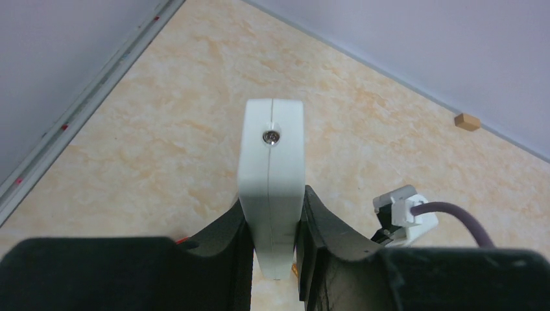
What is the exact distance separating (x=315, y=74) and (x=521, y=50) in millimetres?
400

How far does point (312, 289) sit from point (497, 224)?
683mm

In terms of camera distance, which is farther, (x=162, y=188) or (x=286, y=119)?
(x=162, y=188)

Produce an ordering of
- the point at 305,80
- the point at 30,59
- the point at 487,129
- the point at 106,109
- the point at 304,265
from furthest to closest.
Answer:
the point at 487,129
the point at 305,80
the point at 106,109
the point at 30,59
the point at 304,265

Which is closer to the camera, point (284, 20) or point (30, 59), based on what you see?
point (30, 59)

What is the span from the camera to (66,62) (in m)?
0.412

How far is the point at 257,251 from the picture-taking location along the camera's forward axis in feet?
0.411

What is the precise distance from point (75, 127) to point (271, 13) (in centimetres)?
45.6

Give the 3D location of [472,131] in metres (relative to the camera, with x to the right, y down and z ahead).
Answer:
(0.473, -0.058, 0.680)

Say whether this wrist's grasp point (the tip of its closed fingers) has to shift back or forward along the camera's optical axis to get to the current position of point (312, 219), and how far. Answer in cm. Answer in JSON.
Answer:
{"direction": "back", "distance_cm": 4.6}

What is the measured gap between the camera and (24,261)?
0.106ft

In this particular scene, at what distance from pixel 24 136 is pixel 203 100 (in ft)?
0.840

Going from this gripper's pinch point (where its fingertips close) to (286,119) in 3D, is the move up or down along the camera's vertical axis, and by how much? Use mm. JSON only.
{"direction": "up", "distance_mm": 31}

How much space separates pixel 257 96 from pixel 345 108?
187 mm

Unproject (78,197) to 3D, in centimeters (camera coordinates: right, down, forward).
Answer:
(-27.5, 5.8, 38.0)

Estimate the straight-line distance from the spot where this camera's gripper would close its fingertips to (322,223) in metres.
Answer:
0.053

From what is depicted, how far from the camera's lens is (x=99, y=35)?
45.4 centimetres

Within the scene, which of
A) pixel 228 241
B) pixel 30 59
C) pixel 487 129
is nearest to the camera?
pixel 228 241

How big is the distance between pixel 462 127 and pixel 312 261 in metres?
0.729

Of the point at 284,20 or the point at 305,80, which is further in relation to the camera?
the point at 284,20

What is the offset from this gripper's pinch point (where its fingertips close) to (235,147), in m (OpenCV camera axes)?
(-0.075, -0.033, 0.328)

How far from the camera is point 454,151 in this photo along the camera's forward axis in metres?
0.635

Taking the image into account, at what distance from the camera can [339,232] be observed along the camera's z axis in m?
0.092

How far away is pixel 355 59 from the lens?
654 mm

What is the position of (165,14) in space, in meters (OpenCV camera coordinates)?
(-0.224, -0.276, 0.543)

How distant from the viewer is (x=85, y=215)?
0.374 m

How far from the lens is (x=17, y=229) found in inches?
13.68
